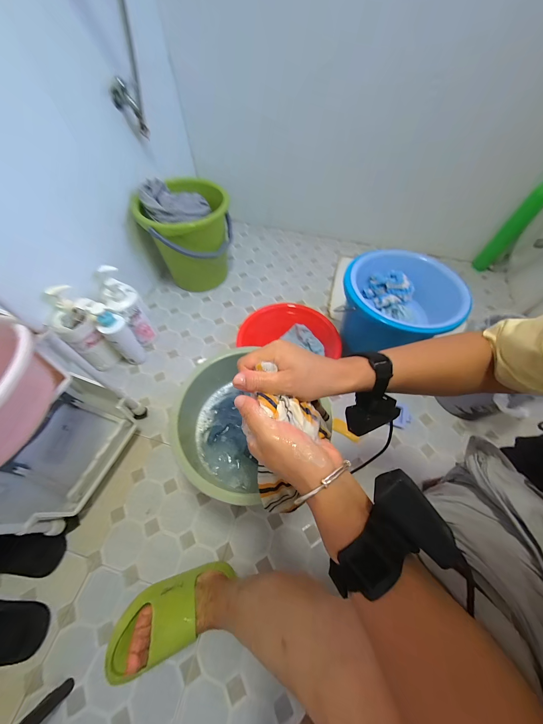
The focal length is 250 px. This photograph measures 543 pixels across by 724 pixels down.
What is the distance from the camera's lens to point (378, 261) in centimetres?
76.6

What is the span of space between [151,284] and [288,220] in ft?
2.778

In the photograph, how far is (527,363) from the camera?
0.260 meters

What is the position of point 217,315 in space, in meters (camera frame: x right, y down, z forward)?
(-0.215, -0.186, 1.007)

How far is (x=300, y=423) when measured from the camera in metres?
0.254

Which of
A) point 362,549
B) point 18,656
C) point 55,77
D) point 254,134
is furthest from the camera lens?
point 254,134

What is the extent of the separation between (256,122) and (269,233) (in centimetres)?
42.8

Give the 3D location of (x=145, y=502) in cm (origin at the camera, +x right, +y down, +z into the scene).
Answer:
(-33.6, 37.4, 66.8)

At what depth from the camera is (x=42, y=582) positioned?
0.580 meters

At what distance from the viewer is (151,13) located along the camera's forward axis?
2.457ft

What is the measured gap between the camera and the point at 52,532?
58.5 cm

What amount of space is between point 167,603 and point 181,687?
208 mm

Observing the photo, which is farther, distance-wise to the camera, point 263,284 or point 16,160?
point 263,284

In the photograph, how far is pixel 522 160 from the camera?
0.895m

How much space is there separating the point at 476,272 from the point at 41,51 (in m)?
1.601

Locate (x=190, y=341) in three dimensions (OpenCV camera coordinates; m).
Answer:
(-0.305, -0.076, 0.942)

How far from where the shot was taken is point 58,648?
1.714 feet

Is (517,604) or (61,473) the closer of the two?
(517,604)

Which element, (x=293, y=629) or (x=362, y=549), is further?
(x=293, y=629)

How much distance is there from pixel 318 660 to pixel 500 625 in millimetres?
162

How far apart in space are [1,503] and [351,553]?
812mm

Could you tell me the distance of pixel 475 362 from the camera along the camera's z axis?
0.304m

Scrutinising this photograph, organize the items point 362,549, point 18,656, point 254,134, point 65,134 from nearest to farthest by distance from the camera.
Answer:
point 362,549 → point 18,656 → point 65,134 → point 254,134
